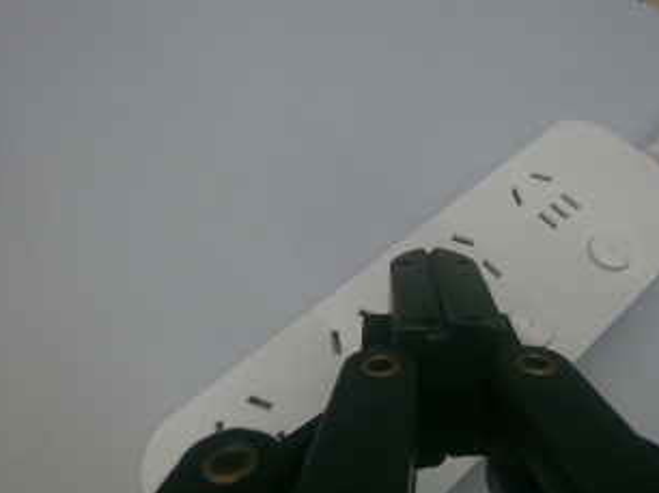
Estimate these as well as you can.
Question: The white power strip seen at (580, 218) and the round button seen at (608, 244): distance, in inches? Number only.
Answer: 0.5

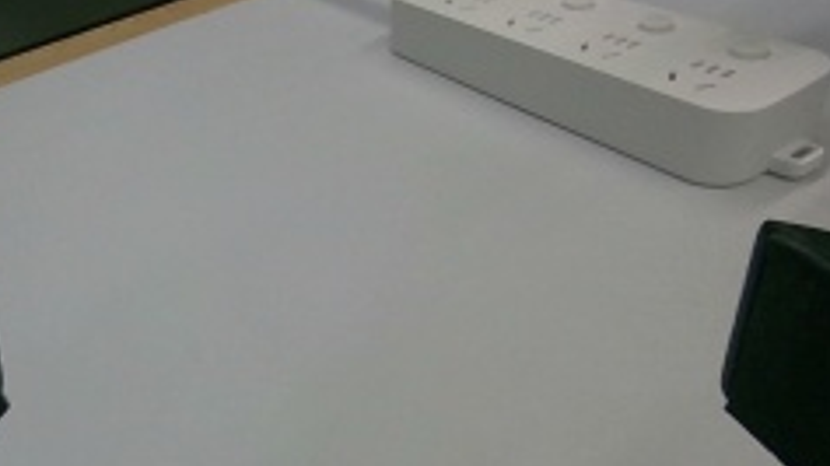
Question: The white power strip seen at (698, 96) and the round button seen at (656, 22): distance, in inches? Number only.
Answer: 2.7

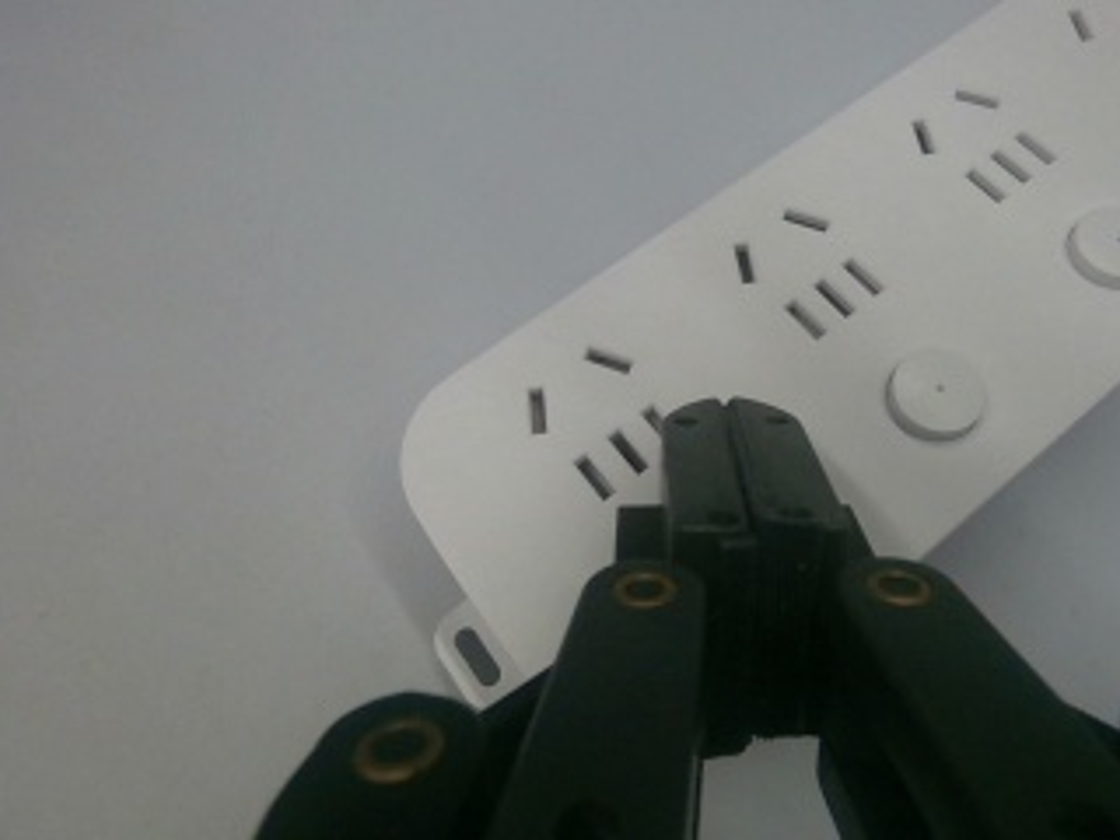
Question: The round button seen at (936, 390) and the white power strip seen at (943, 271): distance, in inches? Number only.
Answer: 0.9

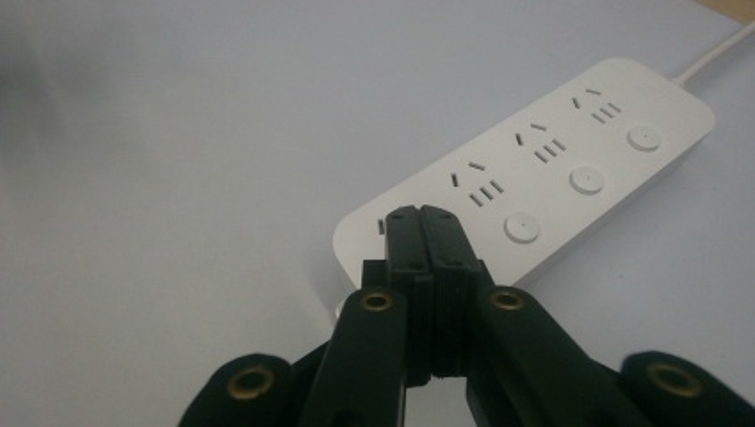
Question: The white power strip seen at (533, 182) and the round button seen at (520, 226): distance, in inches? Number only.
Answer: 1.0

